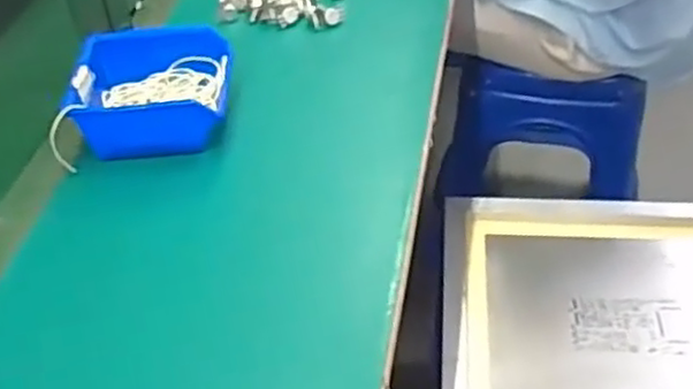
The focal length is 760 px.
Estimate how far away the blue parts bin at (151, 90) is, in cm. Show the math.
Endpoints: (62, 99), (229, 98)
True span ≈ 15.1 cm
Span in pixels = √((229 − 62)² + (99 − 98)²) = 167 px
Distance = focal length × true span / span in pixels = 760 × 15.1 / 167 = 68.7 cm
